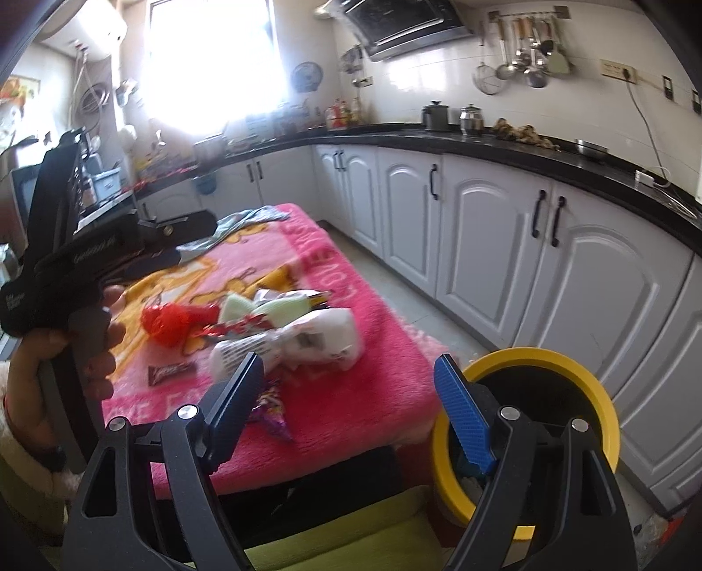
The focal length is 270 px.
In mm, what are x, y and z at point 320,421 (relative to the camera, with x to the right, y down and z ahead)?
(-27, 129, 238)

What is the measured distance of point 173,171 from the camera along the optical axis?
1630 millimetres

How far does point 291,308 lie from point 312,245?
243mm

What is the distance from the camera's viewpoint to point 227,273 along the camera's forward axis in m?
0.506

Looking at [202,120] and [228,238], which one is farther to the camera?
[202,120]

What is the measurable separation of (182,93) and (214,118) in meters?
0.400

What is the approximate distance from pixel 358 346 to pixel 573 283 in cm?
58.7

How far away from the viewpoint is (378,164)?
1.101m

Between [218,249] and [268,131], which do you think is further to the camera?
[268,131]

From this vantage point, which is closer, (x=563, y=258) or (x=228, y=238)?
(x=563, y=258)

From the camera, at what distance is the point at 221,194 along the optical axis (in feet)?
5.137

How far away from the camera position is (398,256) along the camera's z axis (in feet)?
4.132

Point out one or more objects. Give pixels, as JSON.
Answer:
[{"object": "yellow-rimmed bin", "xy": [601, 395]}]

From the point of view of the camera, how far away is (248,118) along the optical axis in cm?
180.3

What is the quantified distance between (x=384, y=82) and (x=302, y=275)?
1.842 m

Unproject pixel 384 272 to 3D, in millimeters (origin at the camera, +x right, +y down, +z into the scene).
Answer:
(194, -88, 1477)

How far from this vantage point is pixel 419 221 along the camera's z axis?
100.6 cm

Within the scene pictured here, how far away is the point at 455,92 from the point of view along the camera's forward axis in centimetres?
108.4
